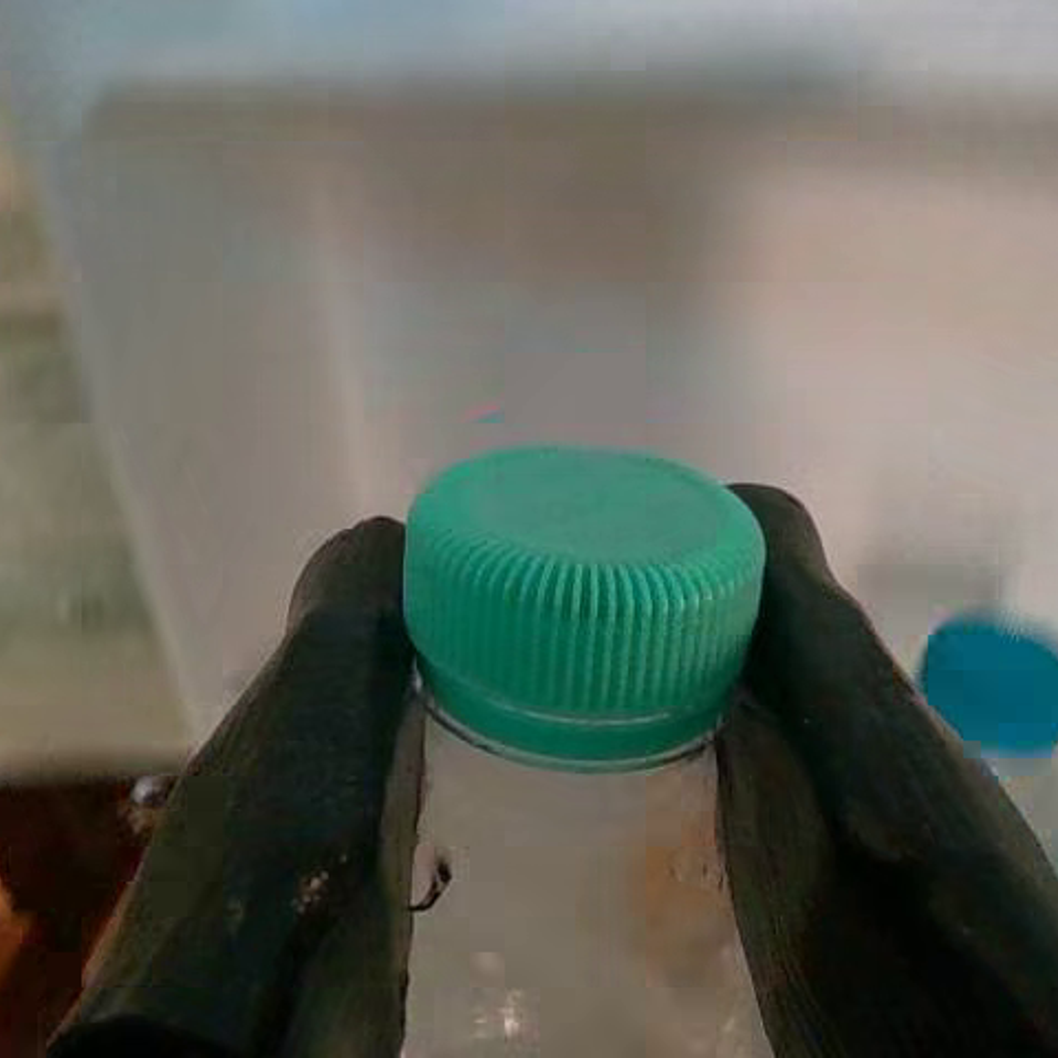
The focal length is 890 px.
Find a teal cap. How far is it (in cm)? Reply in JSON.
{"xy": [583, 598], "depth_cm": 6.6}
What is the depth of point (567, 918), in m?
0.087
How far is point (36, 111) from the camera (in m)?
0.199
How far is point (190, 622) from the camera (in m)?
0.286
